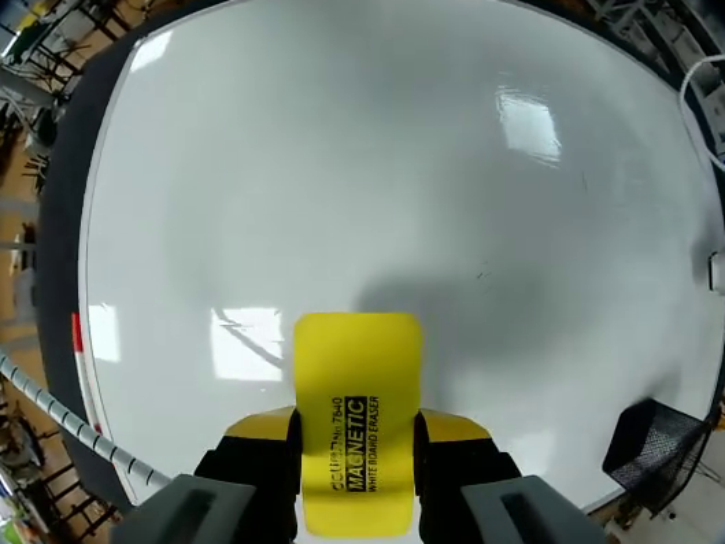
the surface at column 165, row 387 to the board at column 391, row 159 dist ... 23.3 cm
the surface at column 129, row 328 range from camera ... 17.3 cm
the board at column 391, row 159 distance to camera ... 17.6 cm
